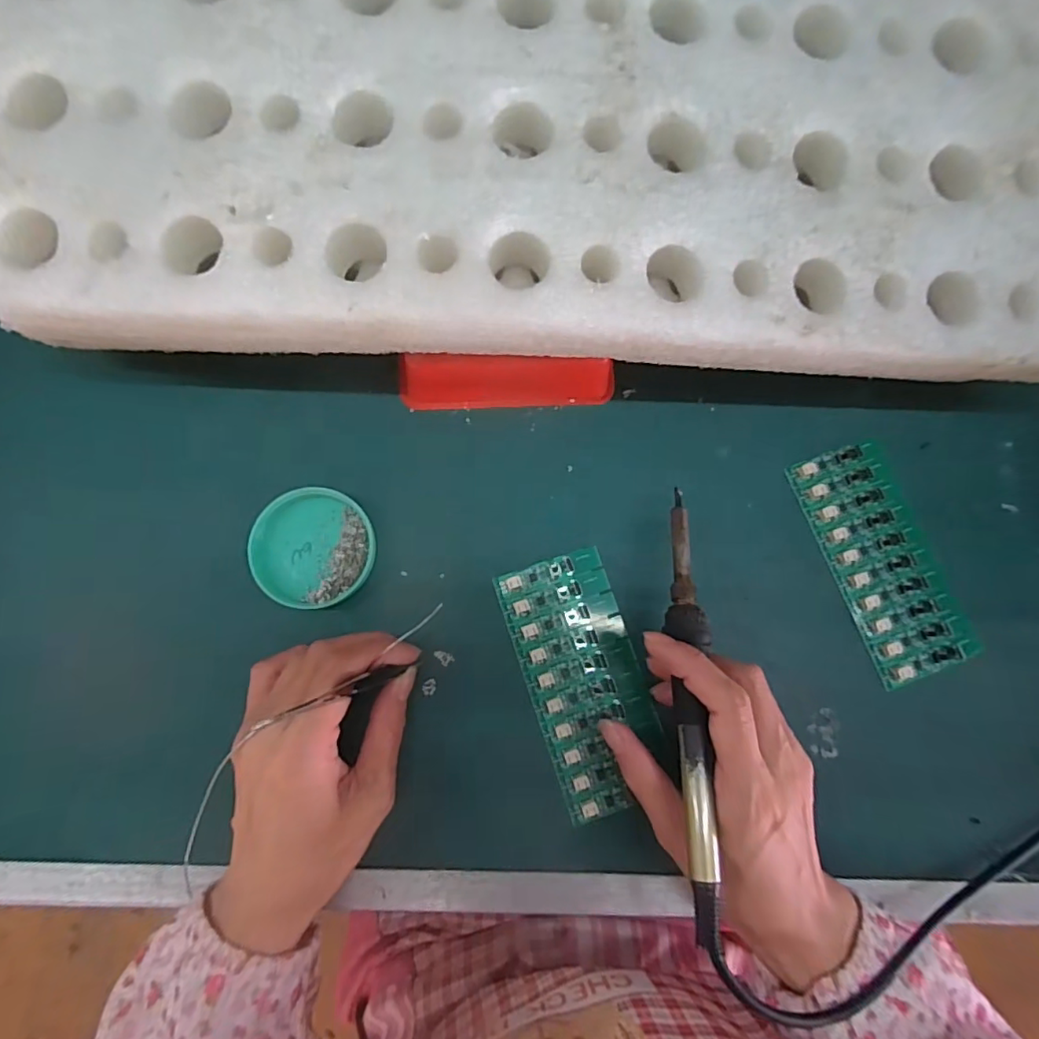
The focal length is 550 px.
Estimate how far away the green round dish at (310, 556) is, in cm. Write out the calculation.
Edge pixels: (246, 549), (376, 548)
Real span: about 7.3 cm
Span in pixels = sqrt((376 - 246)^2 + (549 - 548)^2) = 130 px
Distance from the camera = focal length * real span / span in pixels = 550 * 7.3 / 130 = 30.9 cm
